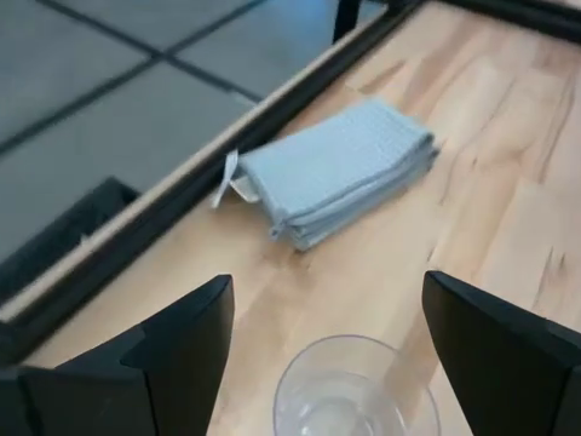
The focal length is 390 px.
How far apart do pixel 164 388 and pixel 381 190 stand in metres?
0.309

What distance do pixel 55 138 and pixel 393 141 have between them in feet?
5.514

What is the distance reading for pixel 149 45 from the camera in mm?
2115

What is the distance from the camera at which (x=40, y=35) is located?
2132mm

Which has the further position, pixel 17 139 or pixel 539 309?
pixel 17 139

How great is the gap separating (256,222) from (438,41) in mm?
399

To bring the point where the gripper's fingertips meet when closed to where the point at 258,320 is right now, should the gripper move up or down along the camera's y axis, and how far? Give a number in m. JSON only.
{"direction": "down", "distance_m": 0.053}

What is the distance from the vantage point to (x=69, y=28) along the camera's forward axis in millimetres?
2199

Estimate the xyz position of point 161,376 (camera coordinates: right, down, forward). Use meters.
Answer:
(-0.021, 0.025, 0.062)

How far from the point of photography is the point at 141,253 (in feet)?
1.020

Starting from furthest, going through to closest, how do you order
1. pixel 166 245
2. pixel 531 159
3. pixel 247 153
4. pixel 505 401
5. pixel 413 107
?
pixel 413 107
pixel 531 159
pixel 247 153
pixel 166 245
pixel 505 401

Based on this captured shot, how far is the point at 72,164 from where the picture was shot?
60.73 inches

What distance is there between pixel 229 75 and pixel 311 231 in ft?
6.007

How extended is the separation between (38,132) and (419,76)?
170.6cm

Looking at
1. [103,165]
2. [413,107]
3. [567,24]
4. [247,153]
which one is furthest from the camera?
[103,165]

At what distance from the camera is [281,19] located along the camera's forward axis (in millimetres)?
2349

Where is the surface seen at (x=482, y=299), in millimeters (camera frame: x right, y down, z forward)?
(42, 18, 85)

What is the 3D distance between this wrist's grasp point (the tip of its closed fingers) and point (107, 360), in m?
0.062

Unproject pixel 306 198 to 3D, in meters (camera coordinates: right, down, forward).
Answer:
(0.014, -0.016, 0.326)

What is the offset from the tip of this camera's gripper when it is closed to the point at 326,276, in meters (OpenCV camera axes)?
(0.018, 0.026, 0.197)

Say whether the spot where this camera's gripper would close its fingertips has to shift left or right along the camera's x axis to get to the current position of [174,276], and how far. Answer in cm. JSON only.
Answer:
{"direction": "left", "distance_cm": 9.9}

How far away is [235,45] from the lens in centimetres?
215.0

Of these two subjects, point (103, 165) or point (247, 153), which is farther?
point (103, 165)

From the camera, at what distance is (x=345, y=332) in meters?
0.279

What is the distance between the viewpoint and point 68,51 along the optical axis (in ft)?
6.723

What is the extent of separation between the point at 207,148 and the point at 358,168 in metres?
0.141

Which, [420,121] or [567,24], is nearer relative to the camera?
[420,121]
